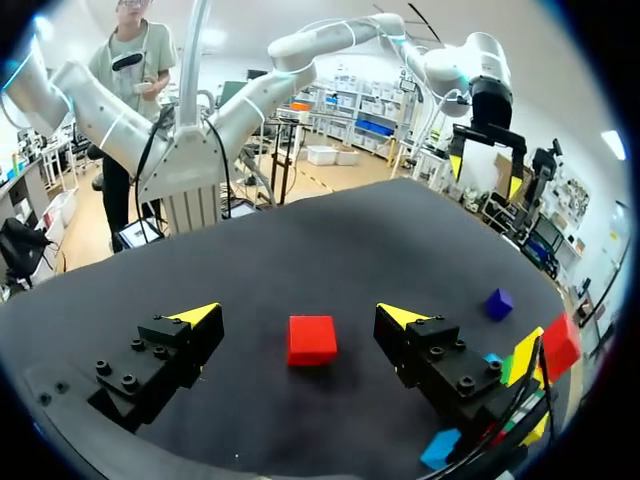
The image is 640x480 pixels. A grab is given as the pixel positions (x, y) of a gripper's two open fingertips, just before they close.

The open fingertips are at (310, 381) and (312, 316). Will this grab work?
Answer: Yes

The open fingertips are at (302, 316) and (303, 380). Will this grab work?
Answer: Yes

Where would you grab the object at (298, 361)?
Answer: [[271, 345], [341, 346]]

